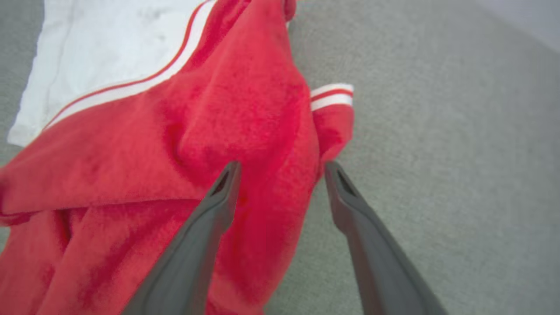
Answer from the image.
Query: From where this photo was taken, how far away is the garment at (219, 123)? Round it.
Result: About 12 cm from the camera.
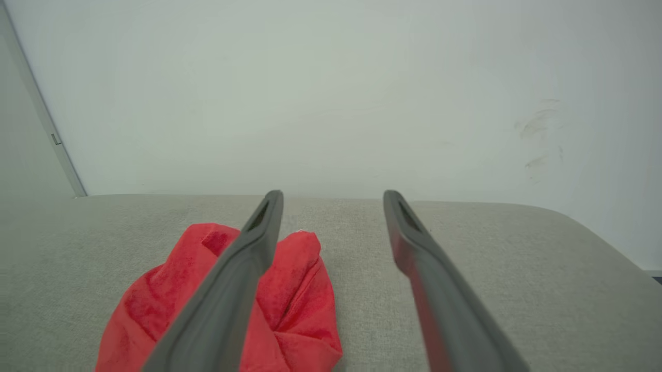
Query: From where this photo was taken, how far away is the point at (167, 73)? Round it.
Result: About 65 cm from the camera.
